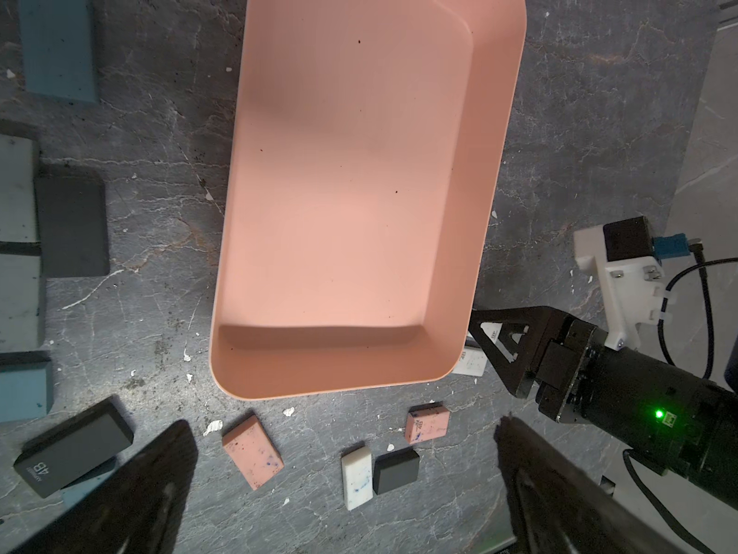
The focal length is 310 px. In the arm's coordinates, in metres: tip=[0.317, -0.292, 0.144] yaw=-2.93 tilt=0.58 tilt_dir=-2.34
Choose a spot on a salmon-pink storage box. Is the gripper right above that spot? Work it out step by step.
Salmon-pink storage box: pixel (360, 191)
Spot straight below the gripper: (257, 320)
Error right in the image ≈ 0.075 m
Error up in the image ≈ 0.078 m
Image right, in the arm's axes = (cos(yaw), sin(yaw)) = (cos(-2.93), sin(-2.93)) = (-0.978, -0.210)
Image up, in the arm's axes = (-sin(yaw), cos(yaw)) = (0.210, -0.978)
Move = error right × image right + error up × image up = 0.075 × (-0.978, -0.210) + 0.078 × (0.210, -0.978) = (-0.057, -0.092) m
New position = tip + move = (0.317, -0.292) + (-0.057, -0.092) = (0.260, -0.384) m
Distance to move = √((-0.057)² + (-0.092)²) = 0.108 m
Lined up (within 0.02 m)? 0.108 ≥ 0.02, so no
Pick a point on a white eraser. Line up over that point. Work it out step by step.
White eraser: pixel (471, 362)
Spot straight below the gripper: (257, 320)
Error right in the image ≈ 0.198 m
Error up in the image ≈ -0.070 m
Image right, in the arm's axes = (cos(yaw), sin(yaw)) = (cos(-2.93), sin(-2.93)) = (-0.978, -0.210)
Image up, in the arm's axes = (-sin(yaw), cos(yaw)) = (0.210, -0.978)
Move = error right × image right + error up × image up = 0.198 × (-0.978, -0.210) + (-0.070) × (0.210, -0.978) = (-0.208, 0.027) m
New position = tip + move = (0.317, -0.292) + (-0.208, 0.027) = (0.109, -0.265) m
Distance to move = √((-0.208)² + 0.027²) = 0.210 m
Lined up to begin with (within 0.02 m)? 0.210 ≥ 0.02, so no
